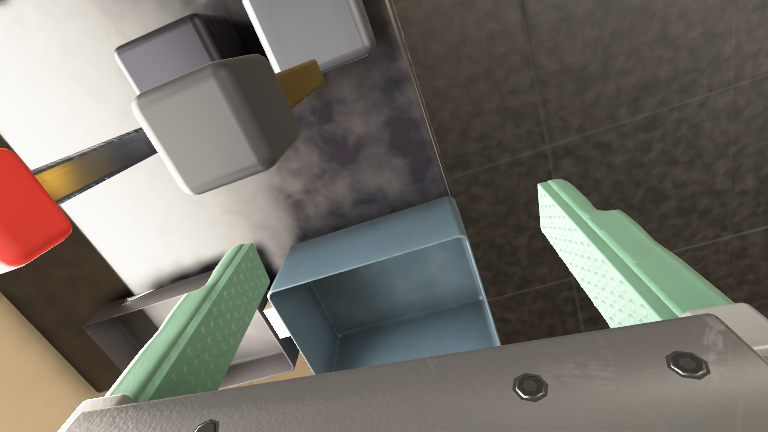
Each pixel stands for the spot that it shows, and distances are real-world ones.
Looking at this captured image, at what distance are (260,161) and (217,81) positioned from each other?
0.03m

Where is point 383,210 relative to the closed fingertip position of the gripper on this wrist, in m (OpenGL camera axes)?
(-0.005, 0.015, -0.367)

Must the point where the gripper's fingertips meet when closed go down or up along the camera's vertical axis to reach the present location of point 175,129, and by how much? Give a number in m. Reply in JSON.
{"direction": "up", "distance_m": 0.037}

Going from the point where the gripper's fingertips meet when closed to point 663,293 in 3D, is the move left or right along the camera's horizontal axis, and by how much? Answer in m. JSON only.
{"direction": "right", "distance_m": 0.054}

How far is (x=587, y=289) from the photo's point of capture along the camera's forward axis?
0.361 ft

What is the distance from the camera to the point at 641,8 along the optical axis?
46.86 inches

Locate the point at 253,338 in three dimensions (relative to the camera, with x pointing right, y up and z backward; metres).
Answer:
(-0.209, -0.197, -0.622)

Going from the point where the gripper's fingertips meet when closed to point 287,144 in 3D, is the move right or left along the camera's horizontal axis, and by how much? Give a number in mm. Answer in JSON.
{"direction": "left", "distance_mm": 43}

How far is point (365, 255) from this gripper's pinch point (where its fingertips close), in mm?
292

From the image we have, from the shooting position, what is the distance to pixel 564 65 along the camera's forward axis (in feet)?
4.16

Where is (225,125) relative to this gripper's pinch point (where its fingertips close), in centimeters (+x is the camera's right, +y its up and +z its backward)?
(-5.8, 3.8, 2.1)

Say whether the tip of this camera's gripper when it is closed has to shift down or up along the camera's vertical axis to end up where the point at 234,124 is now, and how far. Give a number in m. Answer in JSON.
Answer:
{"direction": "up", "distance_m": 0.039}

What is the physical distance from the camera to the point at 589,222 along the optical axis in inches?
4.30

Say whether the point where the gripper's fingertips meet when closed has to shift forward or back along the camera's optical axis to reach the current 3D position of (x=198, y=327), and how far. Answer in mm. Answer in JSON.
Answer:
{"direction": "back", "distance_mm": 41}

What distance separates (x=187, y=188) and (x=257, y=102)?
0.134 feet

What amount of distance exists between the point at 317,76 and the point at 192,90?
0.555 feet

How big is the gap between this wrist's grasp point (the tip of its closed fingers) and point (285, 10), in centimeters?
28.8

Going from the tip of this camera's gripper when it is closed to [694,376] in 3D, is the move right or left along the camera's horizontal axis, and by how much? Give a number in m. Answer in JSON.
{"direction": "right", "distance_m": 0.036}

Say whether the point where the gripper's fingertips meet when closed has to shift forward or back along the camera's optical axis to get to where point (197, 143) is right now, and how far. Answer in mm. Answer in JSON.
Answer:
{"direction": "back", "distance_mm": 18}

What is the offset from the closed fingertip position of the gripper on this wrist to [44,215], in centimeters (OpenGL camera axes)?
(-17.0, 0.8, -3.7)
